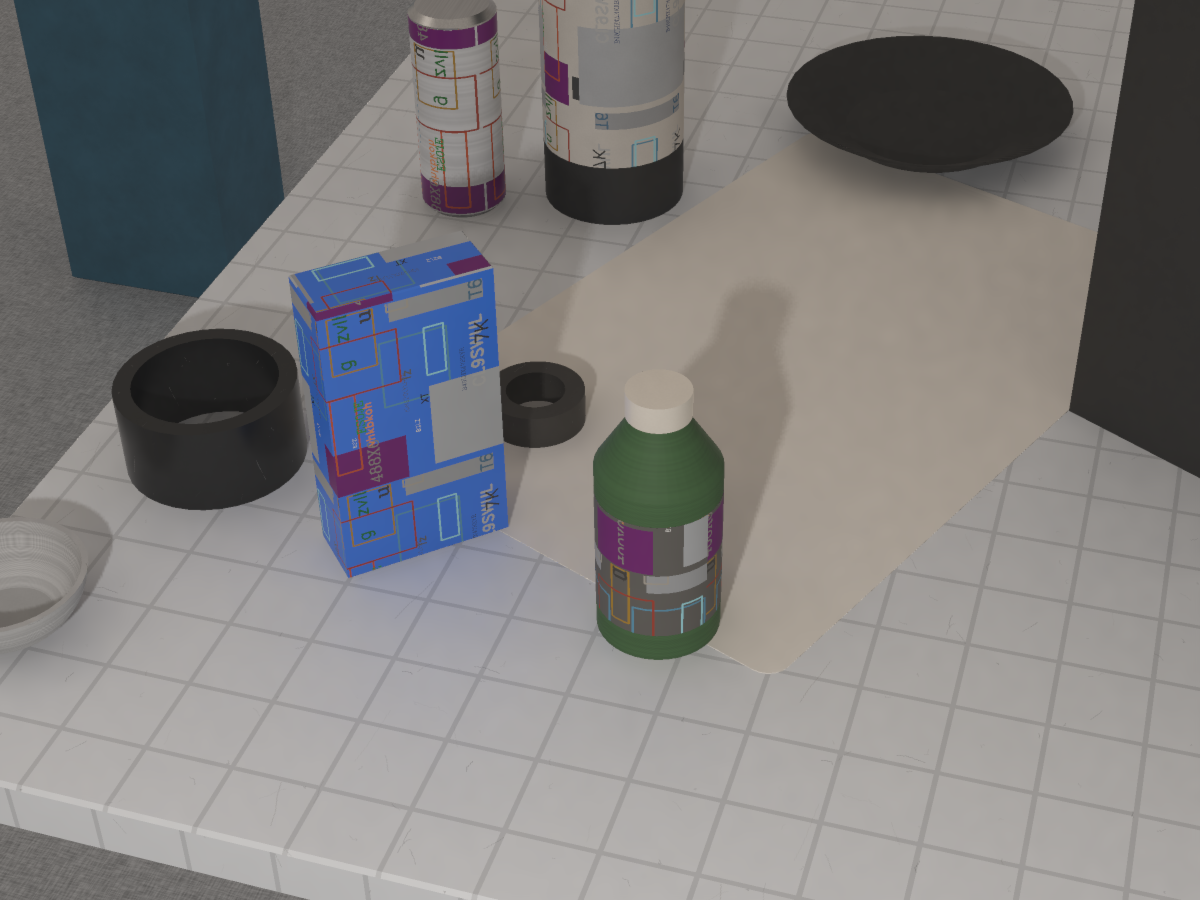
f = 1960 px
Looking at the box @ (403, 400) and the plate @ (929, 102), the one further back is the plate.
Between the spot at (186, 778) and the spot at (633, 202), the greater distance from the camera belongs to the spot at (633, 202).
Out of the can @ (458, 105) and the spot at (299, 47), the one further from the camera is the spot at (299, 47).
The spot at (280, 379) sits 100.7 cm from the camera.
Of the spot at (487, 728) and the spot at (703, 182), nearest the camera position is the spot at (487, 728).
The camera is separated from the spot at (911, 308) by 113.6 cm.
